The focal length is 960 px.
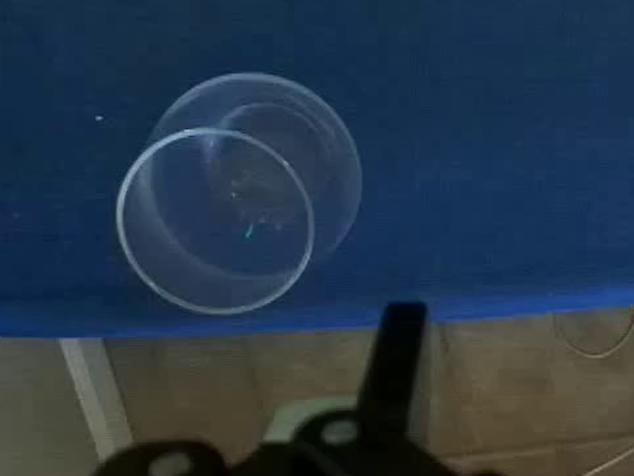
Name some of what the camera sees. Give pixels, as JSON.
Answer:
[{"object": "clear glass cup", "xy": [239, 192]}]

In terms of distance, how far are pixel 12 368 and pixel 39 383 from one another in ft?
0.22

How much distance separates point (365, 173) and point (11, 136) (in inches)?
6.46

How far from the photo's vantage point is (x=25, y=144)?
0.48 meters

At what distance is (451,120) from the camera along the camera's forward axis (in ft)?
1.49

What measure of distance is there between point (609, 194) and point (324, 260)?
0.14 m

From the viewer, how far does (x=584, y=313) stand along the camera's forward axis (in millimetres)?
1493

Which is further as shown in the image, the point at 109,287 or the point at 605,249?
the point at 109,287

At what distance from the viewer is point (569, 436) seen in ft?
5.17

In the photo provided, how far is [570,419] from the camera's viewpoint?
1565 millimetres

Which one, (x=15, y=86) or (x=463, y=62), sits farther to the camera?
(x=15, y=86)

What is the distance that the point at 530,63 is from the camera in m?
0.44

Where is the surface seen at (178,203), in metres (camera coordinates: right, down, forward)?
(-0.061, -0.016, 0.459)

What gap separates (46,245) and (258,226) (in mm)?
102

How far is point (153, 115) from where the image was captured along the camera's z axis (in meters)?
0.47

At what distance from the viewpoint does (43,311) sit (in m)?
0.51

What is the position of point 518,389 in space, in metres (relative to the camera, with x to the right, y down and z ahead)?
(0.331, 0.251, 1.559)

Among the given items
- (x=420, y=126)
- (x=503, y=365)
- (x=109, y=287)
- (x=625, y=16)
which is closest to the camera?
(x=625, y=16)
